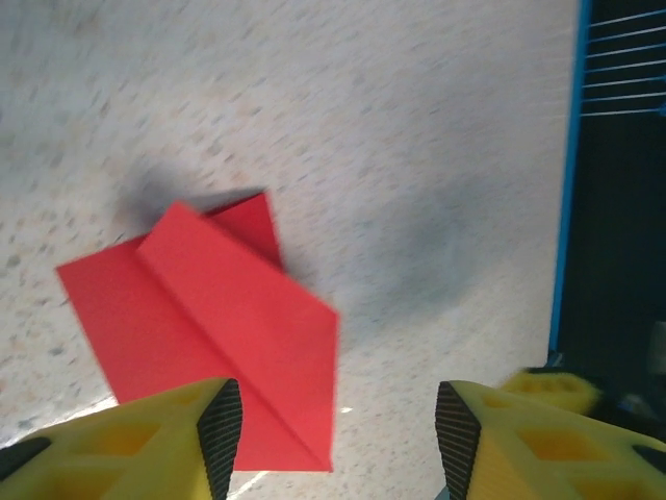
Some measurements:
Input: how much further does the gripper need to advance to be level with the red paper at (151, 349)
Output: 0.062 metres
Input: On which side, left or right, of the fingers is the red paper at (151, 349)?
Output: Left
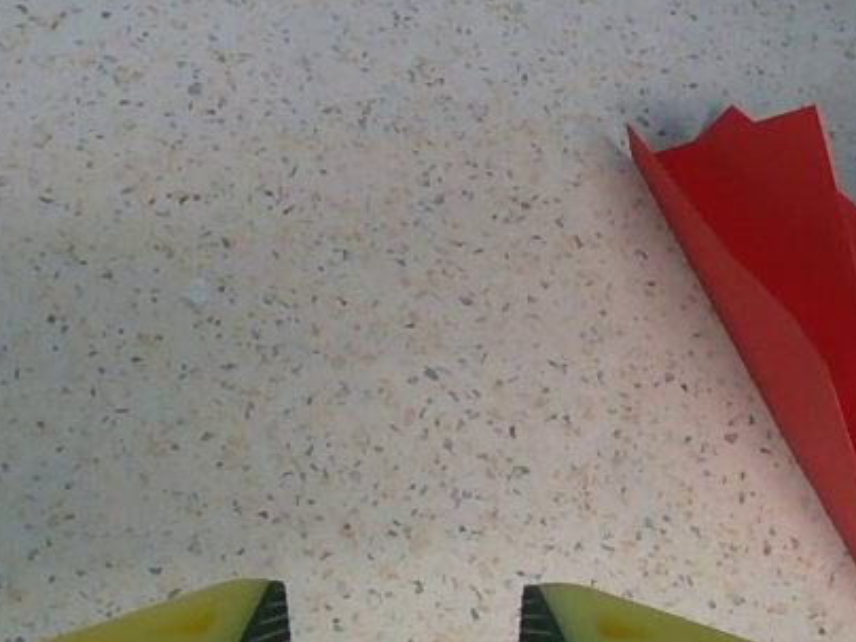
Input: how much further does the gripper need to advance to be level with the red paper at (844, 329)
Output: 0.151 metres
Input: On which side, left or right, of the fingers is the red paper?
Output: Right
